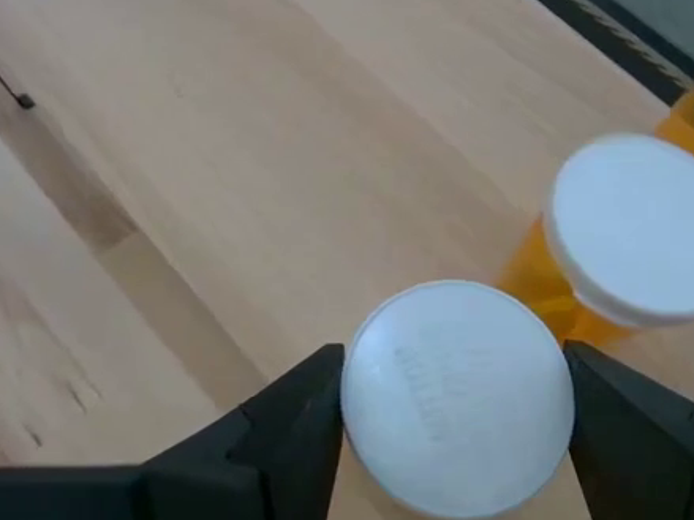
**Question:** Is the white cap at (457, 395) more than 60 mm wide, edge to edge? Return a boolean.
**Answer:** False

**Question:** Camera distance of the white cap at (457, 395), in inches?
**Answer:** Maybe 3.8 in.

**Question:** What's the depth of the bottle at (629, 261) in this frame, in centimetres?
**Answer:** 10.9 cm or so.

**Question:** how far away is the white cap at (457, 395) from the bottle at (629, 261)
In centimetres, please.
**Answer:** Estimated: 4.8 cm.

